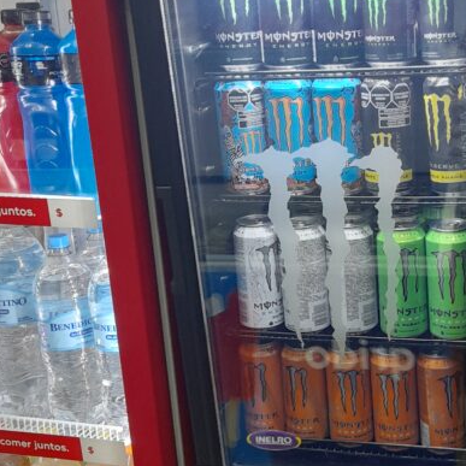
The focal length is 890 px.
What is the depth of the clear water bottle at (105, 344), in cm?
139.4
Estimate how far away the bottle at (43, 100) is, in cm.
134.7
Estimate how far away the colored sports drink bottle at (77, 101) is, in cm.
129.0
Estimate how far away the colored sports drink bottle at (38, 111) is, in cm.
134.7
